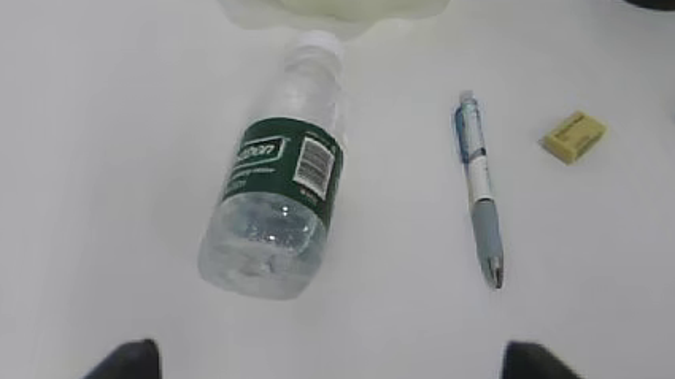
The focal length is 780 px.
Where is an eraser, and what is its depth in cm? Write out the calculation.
Position in the image: (580, 130)
Opposite edges: (561, 123), (588, 150)
Size in pixels = sqrt((588 - 561)^2 + (150 - 123)^2) = 38 px
True size ≈ 2.3 cm
Distance = focal length * true size / size in pixels = 780 * 2.3 / 38 = 47.2 cm
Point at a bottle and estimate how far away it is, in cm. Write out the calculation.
Position in the image: (262, 249)
Opposite edges: (238, 146), (337, 182)
Size in pixels = sqrt((337 - 238)^2 + (182 - 146)^2) = 105 px
True size ≈ 5.5 cm
Distance = focal length * true size / size in pixels = 780 * 5.5 / 105 = 40.9 cm
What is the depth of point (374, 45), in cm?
53.4
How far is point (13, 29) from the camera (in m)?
0.552
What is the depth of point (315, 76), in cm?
45.0
